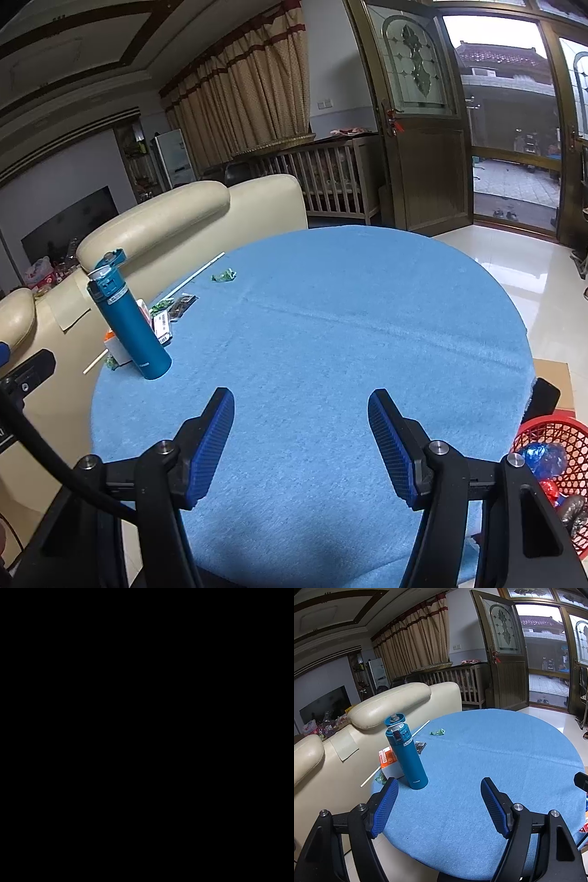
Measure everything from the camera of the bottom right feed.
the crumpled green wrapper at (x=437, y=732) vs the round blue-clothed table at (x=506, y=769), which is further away The crumpled green wrapper.
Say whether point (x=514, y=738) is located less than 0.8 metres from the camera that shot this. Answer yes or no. Yes.
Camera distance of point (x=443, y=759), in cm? ~52.7 centimetres.
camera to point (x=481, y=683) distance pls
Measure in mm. ~2127 millimetres.
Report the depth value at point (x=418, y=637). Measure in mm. ~2755 millimetres.
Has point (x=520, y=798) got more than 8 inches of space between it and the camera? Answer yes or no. Yes.
